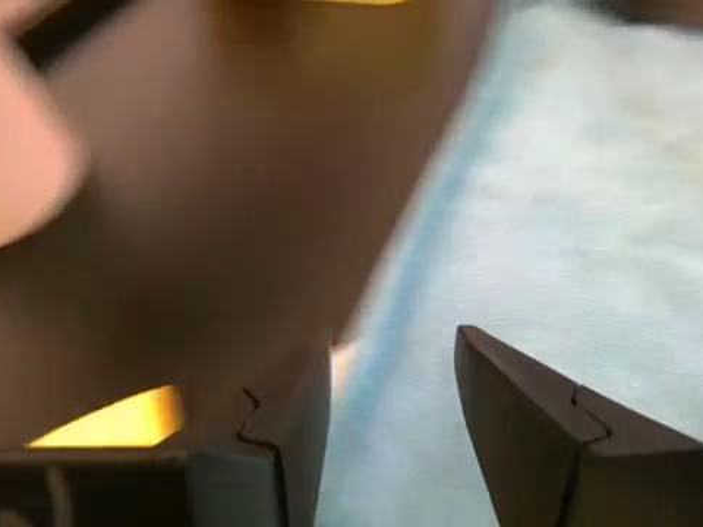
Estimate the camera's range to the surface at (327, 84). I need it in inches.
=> 10.6 inches.
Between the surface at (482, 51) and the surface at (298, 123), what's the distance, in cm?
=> 11.6 centimetres.
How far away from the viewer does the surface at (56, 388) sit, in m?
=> 0.180 metres.
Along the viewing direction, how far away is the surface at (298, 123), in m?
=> 0.252 metres.
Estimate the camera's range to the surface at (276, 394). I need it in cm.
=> 7.2 centimetres.
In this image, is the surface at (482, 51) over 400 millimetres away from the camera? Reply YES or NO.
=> NO.
